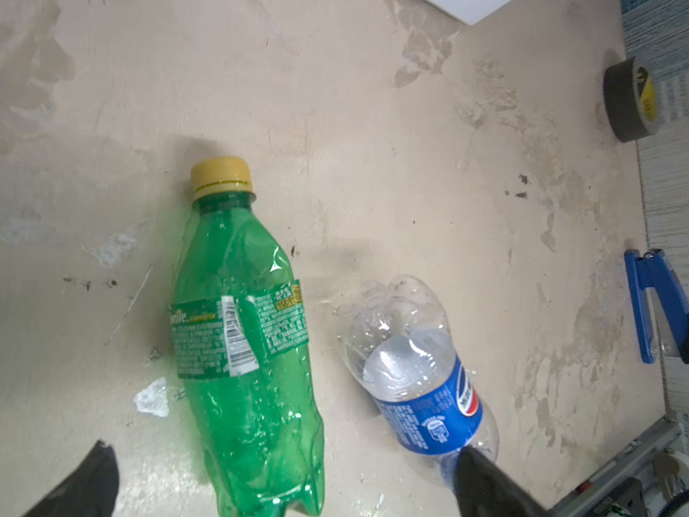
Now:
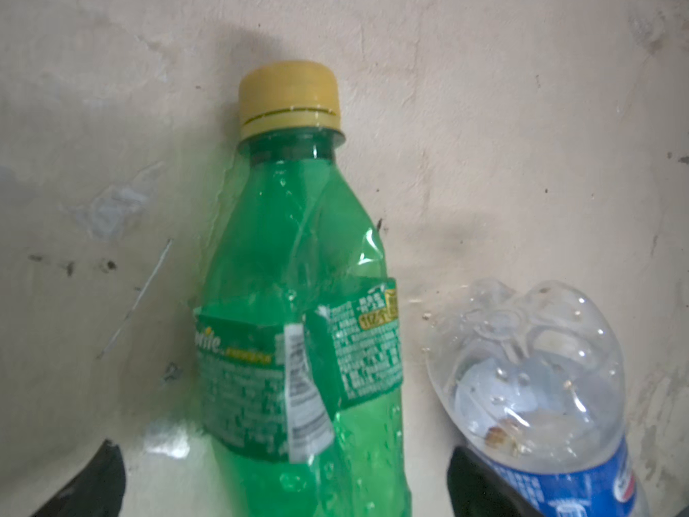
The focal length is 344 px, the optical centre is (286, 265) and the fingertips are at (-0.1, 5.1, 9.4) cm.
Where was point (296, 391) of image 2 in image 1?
[231, 334]
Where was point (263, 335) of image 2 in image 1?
[210, 303]
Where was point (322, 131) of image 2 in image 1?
[241, 192]
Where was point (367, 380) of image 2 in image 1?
[283, 340]
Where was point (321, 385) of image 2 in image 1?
[251, 341]
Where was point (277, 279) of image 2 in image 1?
[216, 273]
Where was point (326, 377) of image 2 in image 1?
[255, 339]
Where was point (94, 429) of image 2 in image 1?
[103, 394]
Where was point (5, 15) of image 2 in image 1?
[52, 142]
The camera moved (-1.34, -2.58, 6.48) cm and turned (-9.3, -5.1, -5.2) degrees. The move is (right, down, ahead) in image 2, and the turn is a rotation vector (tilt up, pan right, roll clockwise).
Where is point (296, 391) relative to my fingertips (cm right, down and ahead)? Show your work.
Match in image 1: (231, 334)
Lens distortion: small
Without the rotation = (231, 334) rotated by (9.3, 5.1, 5.2) degrees = (259, 273)
Parallax in y = 273 - 391 = -118 px
Pixels from centre = 273 - 265 = 8 px
Depth = (focal length × move down - pixels from centre × move ahead) / parallax = (344 × (-2.58) - 8 × 6.48) / (-118) = (-887.52 - 51.84) / (-118) = -939.36 / (-118) = 8.0 cm
Right of the camera ≈ 0.2 cm
Down from the camera ≈ 2.7 cm
From the fingertips = (right, down, depth) - fingertips = (0.2, 2.7, 8.0) - (-0.1, 5.1, 9.4) = (0.3, -2.4, -1.4) cm
If I closed now, would that point be between the fingertips? no
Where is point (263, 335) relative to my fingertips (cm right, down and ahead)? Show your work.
Match in image 1: (210, 303)
Lens distortion: small
Without the rotation = (210, 303) rotated by (9.3, 5.1, 5.2) degrees = (241, 241)
Parallax in y = 241 - 335 = -94 px
Pixels from centre = 241 - 265 = -24 px
Depth = (focal length × move down - pixels from centre × move ahead) / parallax = (344 × (-2.58) - (-24) × 6.48) / (-94) = (-887.52 - (-155.52)) / (-94) = -732 / (-94) = 7.8 cm
Right of the camera = (x - centre x) × depth / focal length = (263 - 286) × 7.8 / 344 = -0.5 cm
Down from the camera = (y - centre y) × depth / focal length = (335 - 265) × 7.8 / 344 = 1.6 cm
From the fingertips = (right, down, depth) - fingertips = (-0.5, 1.6, 7.8) - (-0.1, 5.1, 9.4) = (-0.4, -3.5, -1.6) cm
If I closed now, would that point be between the fingertips? no
